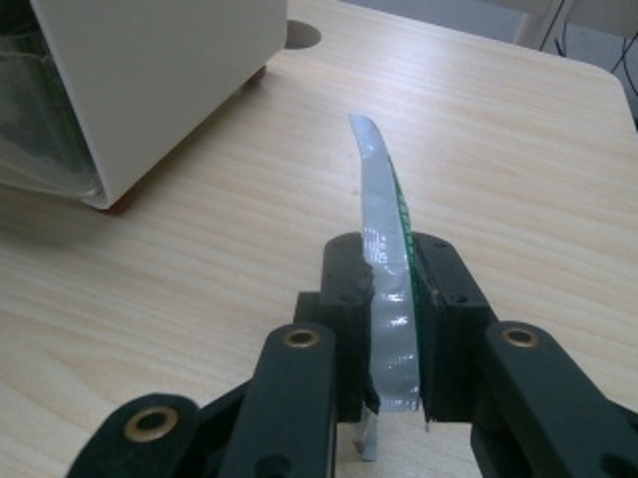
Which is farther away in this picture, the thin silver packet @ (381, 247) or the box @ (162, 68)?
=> the box
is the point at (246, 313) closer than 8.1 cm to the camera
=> No.
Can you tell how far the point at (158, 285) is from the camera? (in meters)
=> Roughly 0.165 m from the viewpoint.
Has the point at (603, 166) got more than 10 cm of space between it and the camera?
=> Yes.
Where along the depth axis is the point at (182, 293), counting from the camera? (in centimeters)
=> 16.4 cm from the camera.
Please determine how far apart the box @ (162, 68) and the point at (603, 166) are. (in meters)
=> The distance is about 0.235 m.
